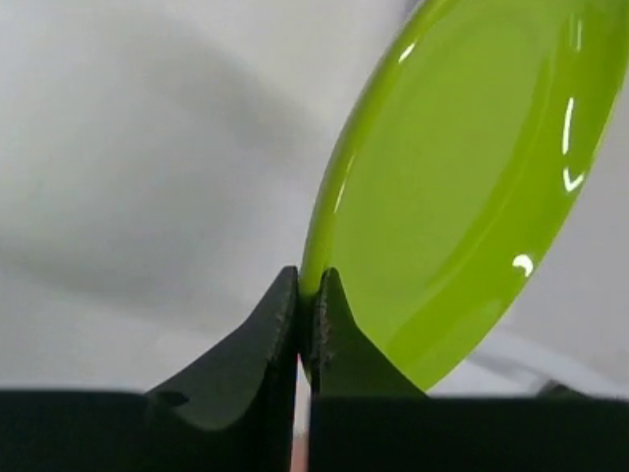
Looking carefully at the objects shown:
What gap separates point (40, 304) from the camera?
32.0cm

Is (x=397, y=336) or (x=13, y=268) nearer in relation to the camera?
(x=397, y=336)

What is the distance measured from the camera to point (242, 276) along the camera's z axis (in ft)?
1.31

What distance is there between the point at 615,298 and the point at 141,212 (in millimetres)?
416

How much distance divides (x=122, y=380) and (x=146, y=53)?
0.589ft

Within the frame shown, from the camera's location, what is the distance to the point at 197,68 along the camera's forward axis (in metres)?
0.36

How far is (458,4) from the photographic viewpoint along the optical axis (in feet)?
0.51

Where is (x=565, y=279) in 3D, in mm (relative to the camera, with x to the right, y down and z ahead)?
(234, 40, 579)

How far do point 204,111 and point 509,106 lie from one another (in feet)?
0.70

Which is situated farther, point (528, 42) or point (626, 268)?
point (626, 268)

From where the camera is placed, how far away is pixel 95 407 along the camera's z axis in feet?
0.11

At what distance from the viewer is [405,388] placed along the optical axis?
81mm

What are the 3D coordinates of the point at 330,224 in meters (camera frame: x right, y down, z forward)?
(0.004, -0.003, 0.137)

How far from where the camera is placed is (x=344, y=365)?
88mm

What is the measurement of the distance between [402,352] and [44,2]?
0.797 ft

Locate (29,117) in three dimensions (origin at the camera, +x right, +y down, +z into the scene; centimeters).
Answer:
(-13.8, -5.8, 30.6)

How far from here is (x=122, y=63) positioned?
1.093ft

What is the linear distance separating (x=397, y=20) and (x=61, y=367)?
33.4cm

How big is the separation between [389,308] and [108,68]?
0.22m

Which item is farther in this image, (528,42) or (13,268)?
(13,268)

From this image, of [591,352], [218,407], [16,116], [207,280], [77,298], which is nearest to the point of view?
[218,407]

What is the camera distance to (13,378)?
1.031 ft

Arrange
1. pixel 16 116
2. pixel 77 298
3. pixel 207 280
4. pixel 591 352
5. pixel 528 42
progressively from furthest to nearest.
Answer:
pixel 591 352, pixel 207 280, pixel 77 298, pixel 16 116, pixel 528 42
